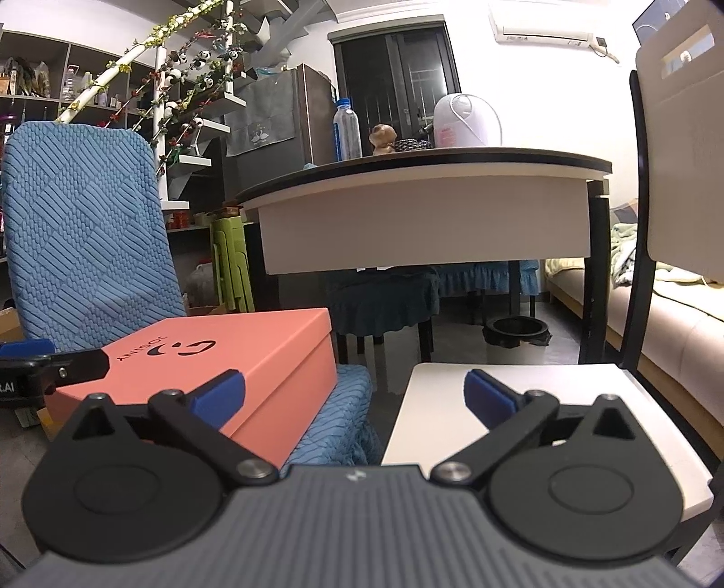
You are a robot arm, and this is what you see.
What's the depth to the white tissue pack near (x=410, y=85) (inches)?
I'd need a view that shows the white tissue pack, and this one doesn't.
Does this frame include the blue chair?
yep
nearer the camera? the spot at pixel (x=614, y=322) or the white chair seat near (x=596, y=383)
In the comparison between the spot at pixel (x=614, y=322) and the white chair seat near (x=596, y=383), the closer to the camera is the white chair seat near (x=596, y=383).
How far is the spot at pixel (x=588, y=358) from where the picture was taken (inches)?
The camera sees the spot at pixel (x=588, y=358) at a depth of 22.4 inches.
